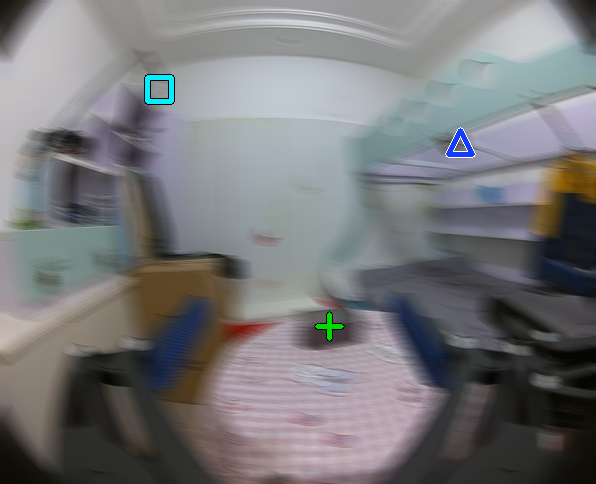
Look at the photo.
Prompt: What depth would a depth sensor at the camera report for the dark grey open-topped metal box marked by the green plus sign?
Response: About 49.8 cm.

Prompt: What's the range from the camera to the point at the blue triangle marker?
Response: About 87.6 cm.

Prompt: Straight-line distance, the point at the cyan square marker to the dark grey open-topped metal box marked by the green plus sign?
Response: About 205.1 cm.

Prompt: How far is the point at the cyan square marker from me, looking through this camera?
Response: About 138.7 cm.

